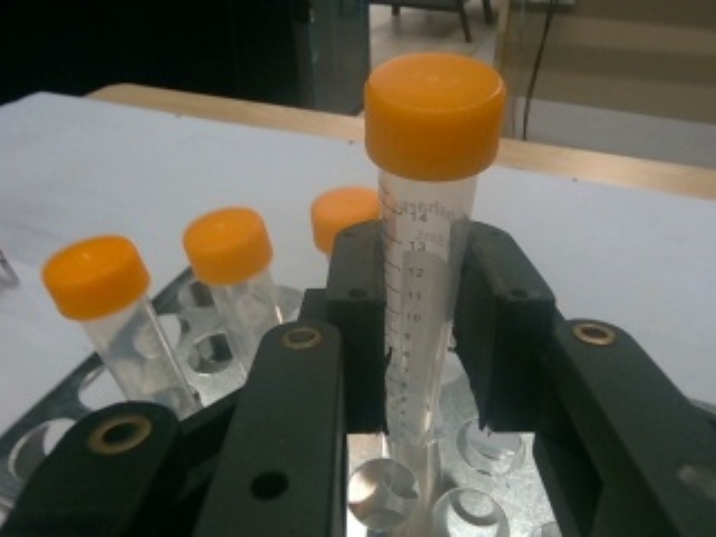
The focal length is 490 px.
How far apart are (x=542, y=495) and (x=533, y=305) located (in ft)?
0.25

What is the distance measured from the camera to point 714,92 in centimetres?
124.7

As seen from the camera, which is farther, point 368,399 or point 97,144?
point 97,144

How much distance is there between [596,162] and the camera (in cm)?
45.3

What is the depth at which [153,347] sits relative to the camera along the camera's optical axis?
0.437ft

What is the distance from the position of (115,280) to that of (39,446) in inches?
2.76

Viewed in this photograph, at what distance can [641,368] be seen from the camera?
2.52 inches

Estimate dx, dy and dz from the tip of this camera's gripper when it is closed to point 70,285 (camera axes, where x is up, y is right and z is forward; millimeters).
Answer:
(3, -79, 1)

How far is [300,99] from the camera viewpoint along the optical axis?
162.0 cm

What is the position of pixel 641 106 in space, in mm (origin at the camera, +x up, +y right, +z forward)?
(468, 817, 1353)

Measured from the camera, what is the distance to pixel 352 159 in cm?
43.3

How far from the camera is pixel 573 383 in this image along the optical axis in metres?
0.07

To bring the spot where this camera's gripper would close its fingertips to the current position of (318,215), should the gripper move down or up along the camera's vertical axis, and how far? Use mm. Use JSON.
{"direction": "up", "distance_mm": 21}

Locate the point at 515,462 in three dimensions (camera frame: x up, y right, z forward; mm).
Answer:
(-53, 43, 130)

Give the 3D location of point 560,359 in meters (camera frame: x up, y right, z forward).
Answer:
(-0.013, 0.030, 0.070)

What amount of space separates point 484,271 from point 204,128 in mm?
472

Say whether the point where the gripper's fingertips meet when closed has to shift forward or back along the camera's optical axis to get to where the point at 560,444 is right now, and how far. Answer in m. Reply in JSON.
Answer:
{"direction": "back", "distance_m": 0.038}

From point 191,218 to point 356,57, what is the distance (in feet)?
5.89

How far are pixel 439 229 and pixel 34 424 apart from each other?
0.14m

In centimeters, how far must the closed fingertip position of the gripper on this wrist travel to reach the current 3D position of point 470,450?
4.9

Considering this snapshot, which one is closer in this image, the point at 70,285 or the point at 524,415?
the point at 524,415

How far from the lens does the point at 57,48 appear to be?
1.04m

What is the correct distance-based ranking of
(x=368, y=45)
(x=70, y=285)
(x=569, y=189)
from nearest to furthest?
(x=70, y=285) → (x=569, y=189) → (x=368, y=45)

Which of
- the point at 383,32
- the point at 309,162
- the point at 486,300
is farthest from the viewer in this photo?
the point at 383,32

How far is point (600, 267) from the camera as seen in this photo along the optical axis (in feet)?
1.00

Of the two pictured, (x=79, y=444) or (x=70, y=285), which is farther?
(x=70, y=285)

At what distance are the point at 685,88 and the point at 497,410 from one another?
156.7cm
